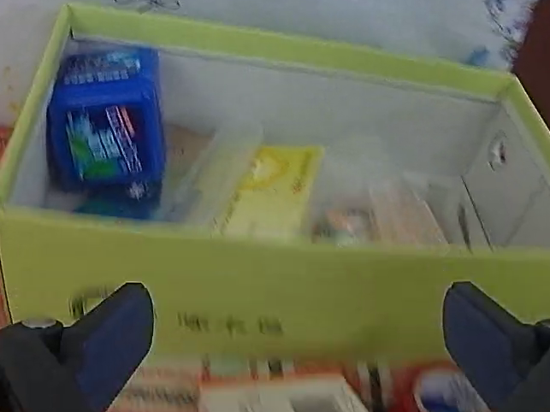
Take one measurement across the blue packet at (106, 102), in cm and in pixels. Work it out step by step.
True span ≈ 7.5 cm
Edges: (106, 46), (106, 188)
Span in the image = 188 - 46 = 142 px
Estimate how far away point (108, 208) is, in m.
0.320
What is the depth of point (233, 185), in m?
0.341
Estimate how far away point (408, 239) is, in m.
0.348
